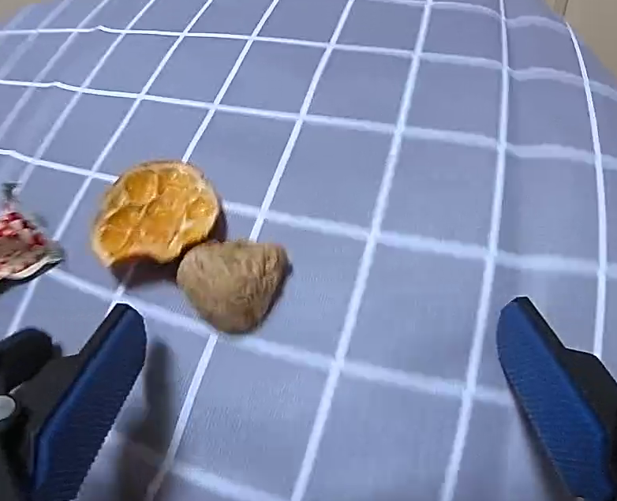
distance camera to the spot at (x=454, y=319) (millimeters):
122
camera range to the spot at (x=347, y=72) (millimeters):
169
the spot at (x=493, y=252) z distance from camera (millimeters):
128
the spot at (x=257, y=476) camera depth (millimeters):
110
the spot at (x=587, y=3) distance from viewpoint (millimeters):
555
